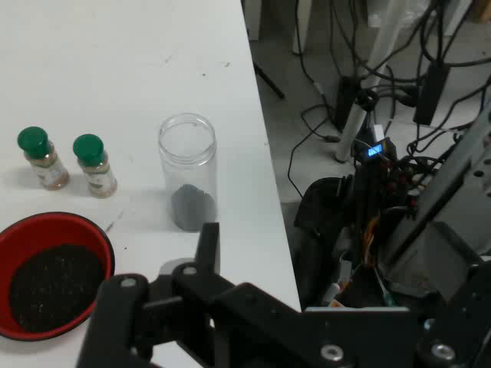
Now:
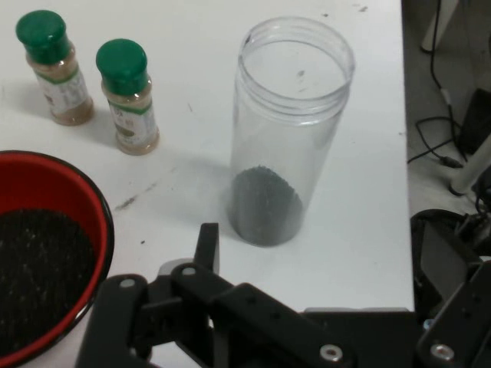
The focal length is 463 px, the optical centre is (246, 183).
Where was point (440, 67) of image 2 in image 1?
[309, 64]
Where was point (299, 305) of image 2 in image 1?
[226, 259]
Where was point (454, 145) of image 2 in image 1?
[333, 125]
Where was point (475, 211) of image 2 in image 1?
[354, 172]
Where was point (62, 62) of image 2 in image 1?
[47, 155]
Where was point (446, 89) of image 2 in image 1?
[318, 82]
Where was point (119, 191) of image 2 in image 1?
[102, 221]
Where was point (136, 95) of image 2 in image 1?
[100, 164]
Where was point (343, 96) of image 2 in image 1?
[213, 148]
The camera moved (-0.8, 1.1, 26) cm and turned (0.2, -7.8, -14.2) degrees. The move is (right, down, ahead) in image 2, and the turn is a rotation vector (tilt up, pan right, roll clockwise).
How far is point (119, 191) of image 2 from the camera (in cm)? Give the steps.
Same point in image 1: (102, 221)
Lens distortion: small
Without the rotation = (102, 221) rotated by (-0.2, 7.8, 14.2) degrees = (163, 194)
Disparity in x = 163 - 119 = 44 px
Pixels from centre = 163 - 246 = -83 px
Depth = (focal length * move right - pixels from centre * move ahead) / disparity = (463 * (-0.8) - (-83) * 26) / 44 = (-370.4 - (-2158)) / 44 = 1787.6 / 44 = 40.6 cm
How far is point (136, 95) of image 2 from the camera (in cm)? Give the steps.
Same point in image 1: (100, 164)
Lens distortion: small
Without the rotation = (100, 164) rotated by (-0.2, 7.8, 14.2) degrees = (175, 140)
Disparity in y = 140 - 95 = 45 px
Pixels from centre = 140 - 183 = -43 px
Depth = (focal length * move down - pixels from centre * move ahead) / disparity = (463 * 1.1 - (-43) * 26) / 45 = (509.3 - (-1118)) / 45 = 1627.3 / 45 = 36.2 cm
